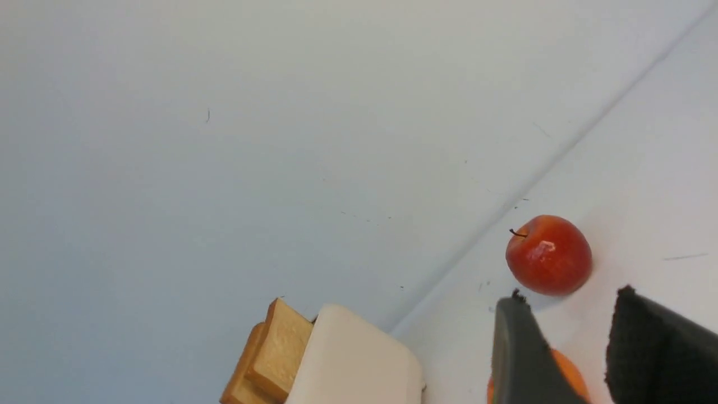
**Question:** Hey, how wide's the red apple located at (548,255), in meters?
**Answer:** 0.079

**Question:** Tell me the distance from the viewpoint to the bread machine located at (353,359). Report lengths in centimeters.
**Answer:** 58.4

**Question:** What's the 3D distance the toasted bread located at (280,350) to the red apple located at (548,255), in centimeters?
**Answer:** 29.4

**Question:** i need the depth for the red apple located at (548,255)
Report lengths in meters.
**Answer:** 0.501

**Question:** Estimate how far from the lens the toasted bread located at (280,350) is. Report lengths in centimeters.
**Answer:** 54.5

